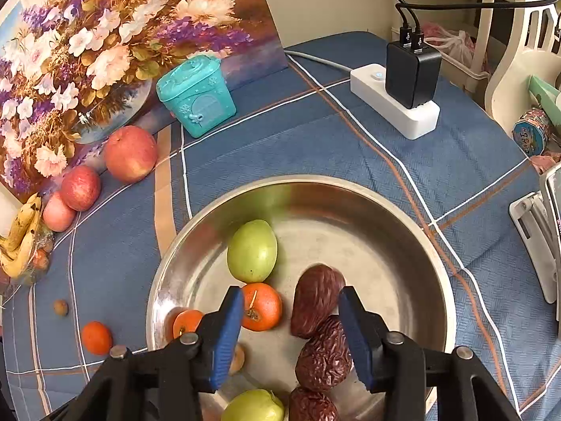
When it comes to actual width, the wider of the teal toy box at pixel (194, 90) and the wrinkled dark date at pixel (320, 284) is the teal toy box.
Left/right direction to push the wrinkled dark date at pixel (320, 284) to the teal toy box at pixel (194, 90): left.
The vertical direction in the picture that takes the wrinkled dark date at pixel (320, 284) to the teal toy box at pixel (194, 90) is up.
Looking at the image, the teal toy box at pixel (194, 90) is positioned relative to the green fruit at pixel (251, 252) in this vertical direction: up.
